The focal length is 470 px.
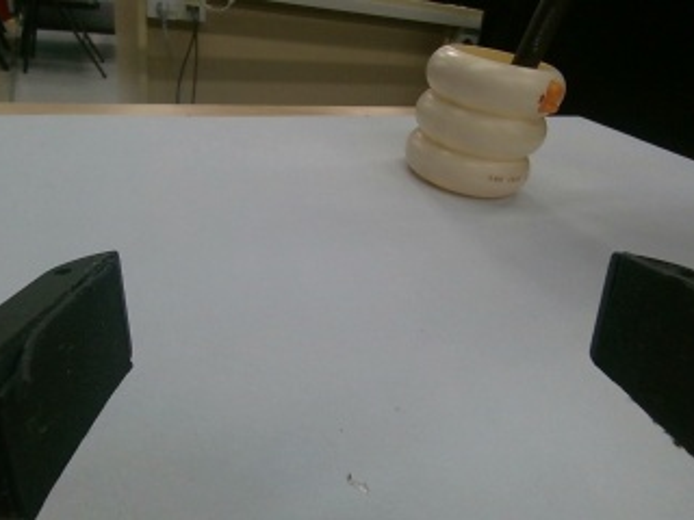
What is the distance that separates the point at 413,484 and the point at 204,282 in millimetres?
130

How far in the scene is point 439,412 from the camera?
18.8 cm

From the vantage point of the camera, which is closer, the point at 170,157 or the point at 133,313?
the point at 133,313

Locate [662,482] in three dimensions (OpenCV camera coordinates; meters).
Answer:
(0.116, 0.082, 0.183)

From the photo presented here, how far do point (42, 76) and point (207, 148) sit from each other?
2980 mm

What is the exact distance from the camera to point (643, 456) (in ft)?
0.627

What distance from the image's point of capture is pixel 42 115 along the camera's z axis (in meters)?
0.357

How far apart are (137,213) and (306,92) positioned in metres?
1.532

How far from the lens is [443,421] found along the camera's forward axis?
18.5cm

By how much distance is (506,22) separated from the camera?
1.519 m

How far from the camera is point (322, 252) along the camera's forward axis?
26.9 cm

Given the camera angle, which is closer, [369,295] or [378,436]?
[378,436]

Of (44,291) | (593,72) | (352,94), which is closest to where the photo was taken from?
(44,291)

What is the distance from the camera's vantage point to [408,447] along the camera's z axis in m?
0.171

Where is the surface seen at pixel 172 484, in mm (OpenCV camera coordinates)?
(-54, 69, 141)

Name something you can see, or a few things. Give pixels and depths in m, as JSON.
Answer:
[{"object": "cup", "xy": [480, 131], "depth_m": 0.350}]

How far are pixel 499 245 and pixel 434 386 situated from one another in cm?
15.0

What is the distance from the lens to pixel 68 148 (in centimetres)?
31.8
